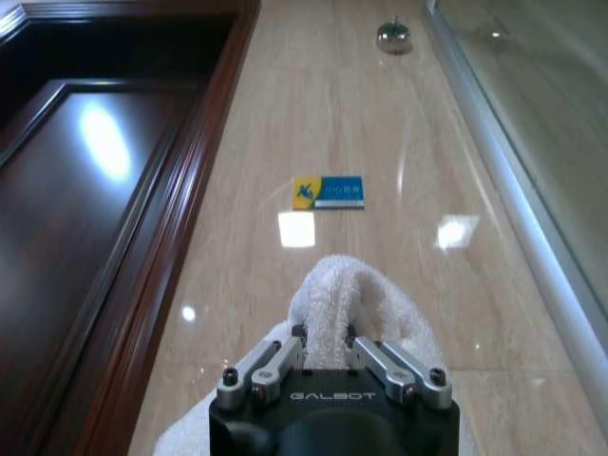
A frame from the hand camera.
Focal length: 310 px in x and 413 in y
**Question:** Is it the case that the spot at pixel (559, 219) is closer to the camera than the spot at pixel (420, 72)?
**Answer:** yes

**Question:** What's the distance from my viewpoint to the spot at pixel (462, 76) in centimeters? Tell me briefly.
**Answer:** I'd say 66.7 centimeters.

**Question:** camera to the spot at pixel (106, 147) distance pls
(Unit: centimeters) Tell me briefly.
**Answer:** Roughly 82.9 centimeters.

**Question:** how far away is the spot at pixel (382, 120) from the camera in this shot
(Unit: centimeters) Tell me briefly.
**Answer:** I'd estimate 65.5 centimeters.

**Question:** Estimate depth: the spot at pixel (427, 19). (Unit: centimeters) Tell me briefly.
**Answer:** I'd estimate 88.9 centimeters.

